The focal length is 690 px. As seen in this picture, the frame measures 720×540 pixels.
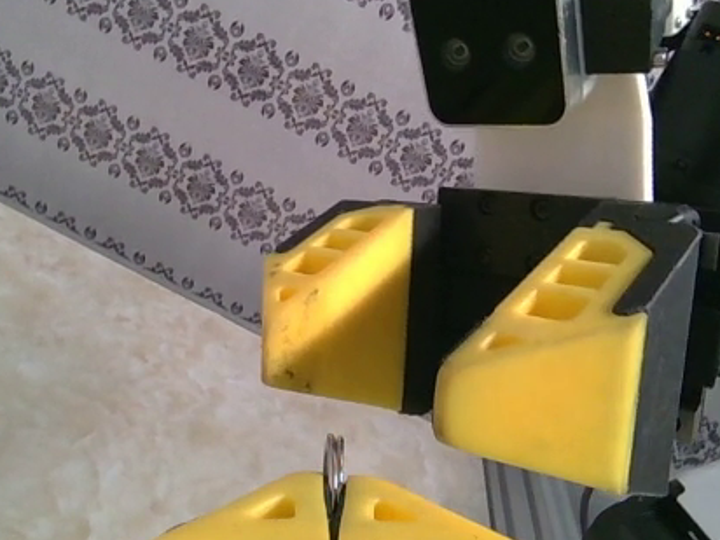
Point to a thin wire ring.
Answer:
[334, 469]

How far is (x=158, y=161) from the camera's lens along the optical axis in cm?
70.1

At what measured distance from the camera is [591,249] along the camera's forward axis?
0.15 metres

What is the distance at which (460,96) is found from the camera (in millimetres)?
193

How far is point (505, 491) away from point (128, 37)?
1.842 feet

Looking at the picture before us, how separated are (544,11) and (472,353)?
0.09m

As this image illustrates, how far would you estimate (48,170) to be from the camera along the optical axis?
71.6 cm

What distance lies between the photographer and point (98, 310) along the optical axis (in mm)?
568

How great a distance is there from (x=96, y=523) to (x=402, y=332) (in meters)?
0.29

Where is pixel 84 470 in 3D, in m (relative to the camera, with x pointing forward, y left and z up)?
(0.423, 0.173, -0.126)

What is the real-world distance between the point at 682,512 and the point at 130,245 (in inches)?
22.54

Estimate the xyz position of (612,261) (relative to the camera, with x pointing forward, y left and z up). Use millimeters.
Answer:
(149, -54, 2)

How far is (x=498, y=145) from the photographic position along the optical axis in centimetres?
19.9

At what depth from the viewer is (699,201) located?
227 millimetres

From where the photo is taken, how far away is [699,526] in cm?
41.1

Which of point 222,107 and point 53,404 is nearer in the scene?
point 53,404

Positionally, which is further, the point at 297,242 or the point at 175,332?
the point at 175,332

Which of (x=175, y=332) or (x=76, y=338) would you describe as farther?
(x=175, y=332)
